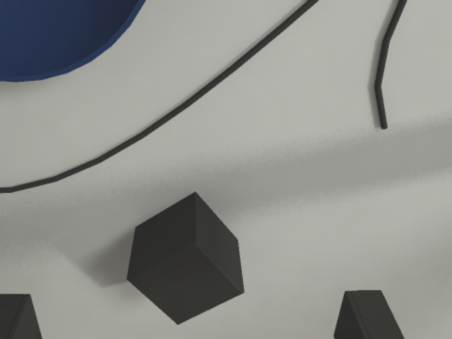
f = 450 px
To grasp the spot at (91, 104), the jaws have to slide left.
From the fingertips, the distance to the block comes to 17.2 cm.
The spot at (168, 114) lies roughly 18.9 cm from the fingertips.
